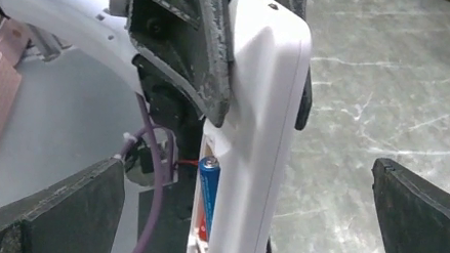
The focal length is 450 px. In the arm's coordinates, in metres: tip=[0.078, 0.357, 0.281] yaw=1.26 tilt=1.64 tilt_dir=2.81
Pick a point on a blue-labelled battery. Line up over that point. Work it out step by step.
Blue-labelled battery: at (208, 165)
Where the gripper would land: (249, 175)
Offset right in the picture ≈ -0.018 m
Offset up in the picture ≈ 0.012 m
Picture right, in the arm's axes = (cos(yaw), sin(yaw)) = (cos(1.26), sin(1.26)) = (0.306, 0.952)
Picture up, in the arm's axes = (-sin(yaw), cos(yaw)) = (-0.952, 0.306)
Move = offset right · picture right + offset up · picture up = -0.018 · (0.306, 0.952) + 0.012 · (-0.952, 0.306) = (-0.017, -0.013) m
Target = tip + move = (0.078, 0.357) + (-0.017, -0.013) = (0.061, 0.344) m
Distance to move = √((-0.017)² + (-0.013)²) = 0.021 m
Lined up to begin with (within 0.02 m)? 0.021 ≥ 0.02, so no
